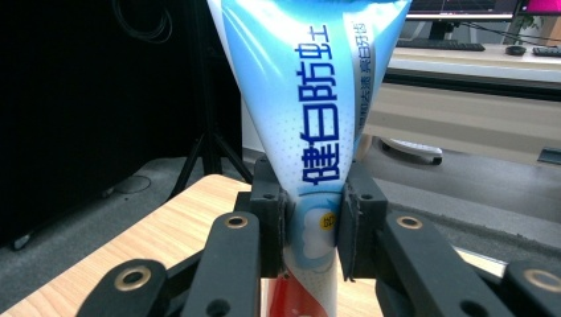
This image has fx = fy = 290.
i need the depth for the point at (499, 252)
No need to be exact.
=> 118 cm
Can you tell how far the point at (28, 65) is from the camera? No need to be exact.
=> 98 cm
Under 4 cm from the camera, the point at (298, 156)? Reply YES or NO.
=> NO
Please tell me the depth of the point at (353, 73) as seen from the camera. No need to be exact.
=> 8 cm
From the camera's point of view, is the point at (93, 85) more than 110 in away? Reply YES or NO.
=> NO
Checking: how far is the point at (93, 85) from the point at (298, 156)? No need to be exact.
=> 138 cm
